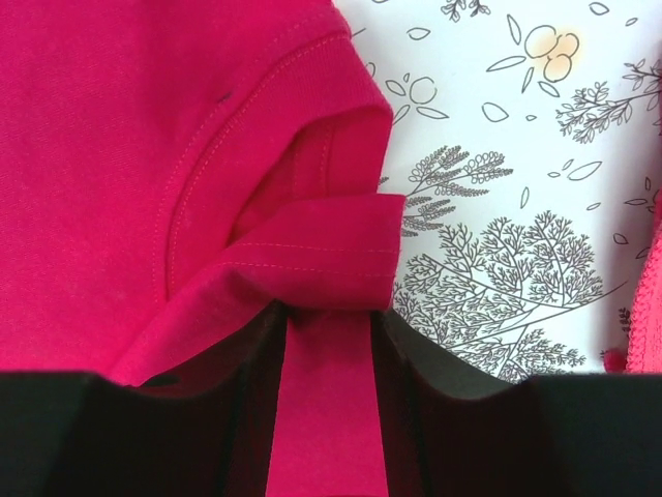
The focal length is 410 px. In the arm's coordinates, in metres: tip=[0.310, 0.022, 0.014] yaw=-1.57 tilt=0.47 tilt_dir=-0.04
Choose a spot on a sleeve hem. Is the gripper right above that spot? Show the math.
Sleeve hem: at (321, 244)
Where the gripper would land: (327, 305)
Gap right in the picture: about -0.002 m
Gap up in the picture: about 0.030 m
Picture right, in the arm's axes = (cos(yaw), sin(yaw)) = (cos(-1.57), sin(-1.57)) = (0.001, -1.000)
Picture up, in the arm's axes = (-sin(yaw), cos(yaw)) = (1.000, 0.001)
Move = gap right * picture right + gap up * picture up = -0.002 * (0.001, -1.000) + 0.030 * (1.000, 0.001) = (0.030, 0.002) m
New position = tip + move = (0.310, 0.022) + (0.030, 0.002) = (0.340, 0.024) m
Distance to move = sqrt(0.030^2 + 0.002^2) = 0.030 m
Lined up (within 0.02 m)? 0.030 >= 0.02, so no
